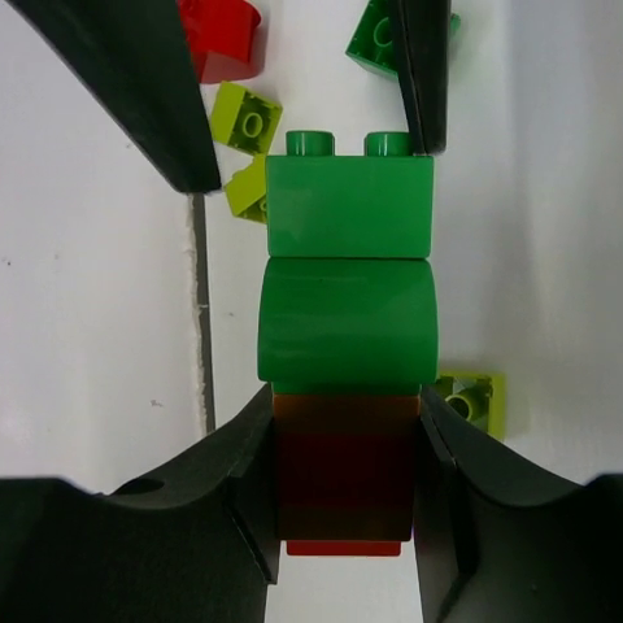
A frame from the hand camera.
If the green end brick at 370,46 drifted to the left in the image, would it gain clearance from the green lego at 244,117? No
If a box is put right beside the green end brick at 370,46 on its left-hand side in the picture, is it horizontally closer to the green lego at 244,117 than the green end brick at 370,46 is? Yes
